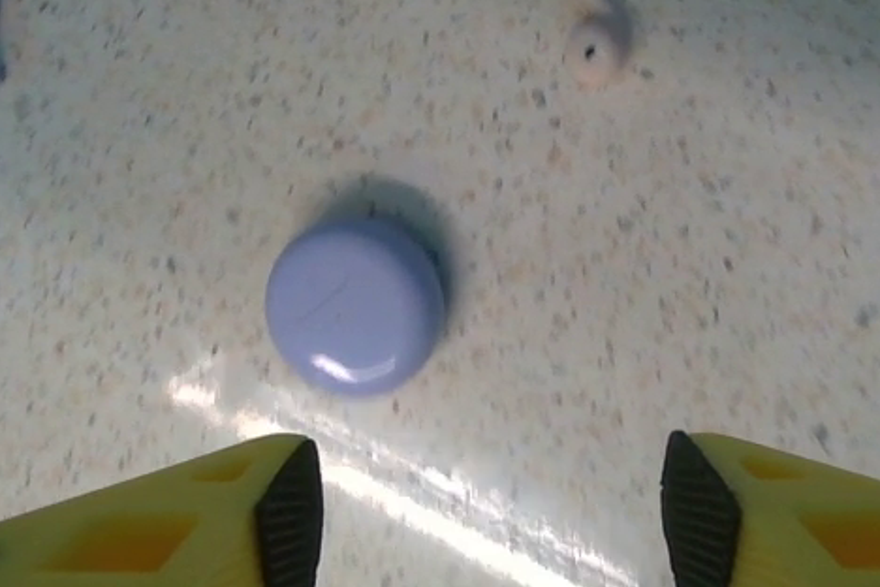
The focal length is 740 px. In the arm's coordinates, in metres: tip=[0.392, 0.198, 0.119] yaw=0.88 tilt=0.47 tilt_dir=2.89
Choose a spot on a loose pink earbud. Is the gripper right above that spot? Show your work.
Loose pink earbud: at (597, 44)
Going straight down, the gripper lands at: (575, 310)
Offset right in the picture ~ 0.007 m
Offset up in the picture ~ 0.068 m
Picture right, in the arm's axes = (cos(yaw), sin(yaw)) = (cos(0.88), sin(0.88)) = (0.637, 0.771)
Picture up, in the arm's axes = (-sin(yaw), cos(yaw)) = (-0.771, 0.637)
Move = offset right * picture right + offset up * picture up = 0.007 * (0.637, 0.771) + 0.068 * (-0.771, 0.637) = (-0.048, 0.049) m
Goal = tip + move = (0.392, 0.198) + (-0.048, 0.049) = (0.344, 0.247) m
Distance to move = sqrt((-0.048)**2 + 0.049**2) = 0.069 m
Lined up (within 0.02 m)? 0.069 >= 0.02, so no
